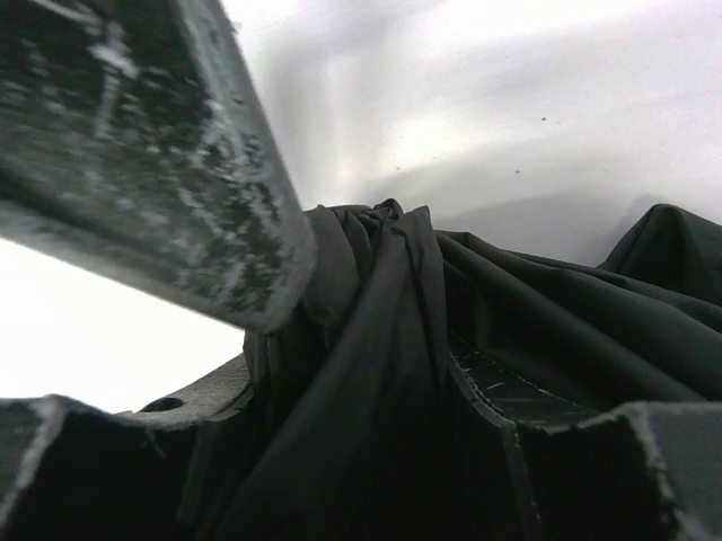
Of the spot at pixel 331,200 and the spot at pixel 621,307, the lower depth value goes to the spot at pixel 621,307.
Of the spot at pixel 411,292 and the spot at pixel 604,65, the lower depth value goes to the spot at pixel 411,292.
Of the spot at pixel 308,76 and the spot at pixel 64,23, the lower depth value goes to the spot at pixel 64,23.
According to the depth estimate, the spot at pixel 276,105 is 164 millimeters from the camera.
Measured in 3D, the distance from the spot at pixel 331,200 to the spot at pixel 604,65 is 96 millimeters.
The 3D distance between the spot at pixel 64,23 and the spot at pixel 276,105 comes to 135 millimeters.
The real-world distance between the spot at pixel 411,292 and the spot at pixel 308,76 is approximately 102 millimeters.
